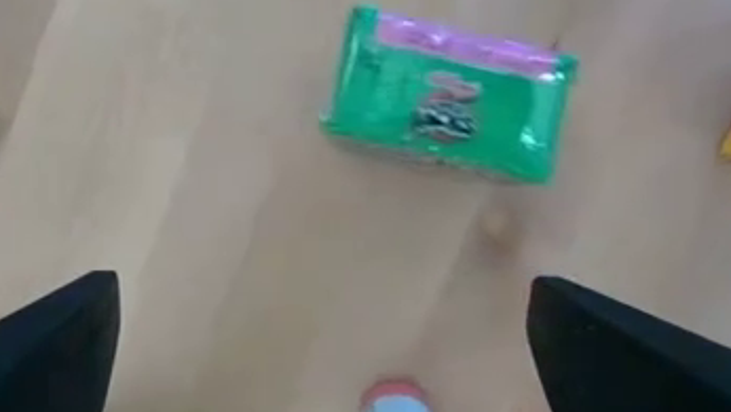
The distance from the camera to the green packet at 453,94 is 208 mm.
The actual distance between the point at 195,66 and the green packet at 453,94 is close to 170 mm.
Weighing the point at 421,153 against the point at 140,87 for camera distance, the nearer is the point at 421,153.
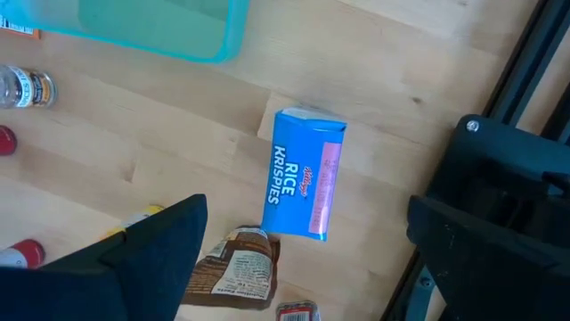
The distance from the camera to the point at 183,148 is 299 mm.
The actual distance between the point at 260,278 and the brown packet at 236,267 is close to 25 mm.
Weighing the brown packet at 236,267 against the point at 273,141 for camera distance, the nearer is the point at 273,141.
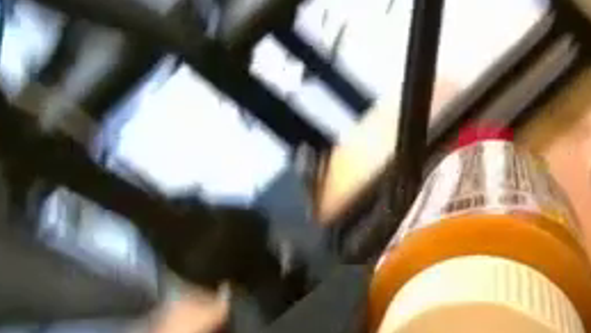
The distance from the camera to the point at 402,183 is 642 mm.
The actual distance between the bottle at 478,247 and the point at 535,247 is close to 8 mm.
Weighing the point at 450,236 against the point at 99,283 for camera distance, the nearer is the point at 450,236.
